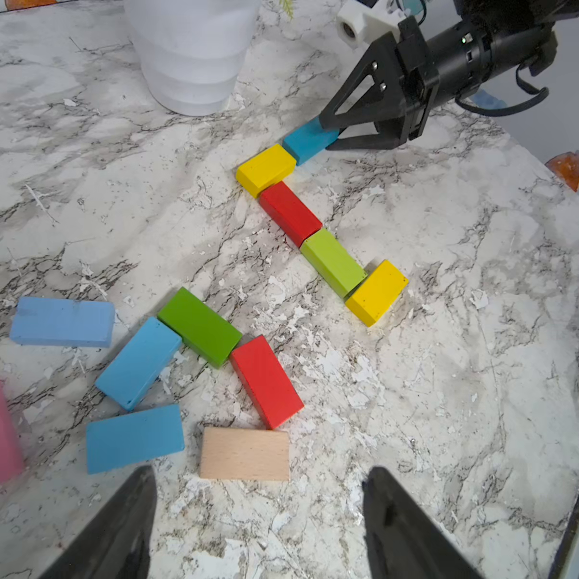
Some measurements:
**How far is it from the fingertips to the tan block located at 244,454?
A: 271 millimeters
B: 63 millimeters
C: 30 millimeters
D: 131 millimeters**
D

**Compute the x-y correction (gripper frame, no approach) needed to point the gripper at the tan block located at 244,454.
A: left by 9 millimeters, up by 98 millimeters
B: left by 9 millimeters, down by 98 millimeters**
B

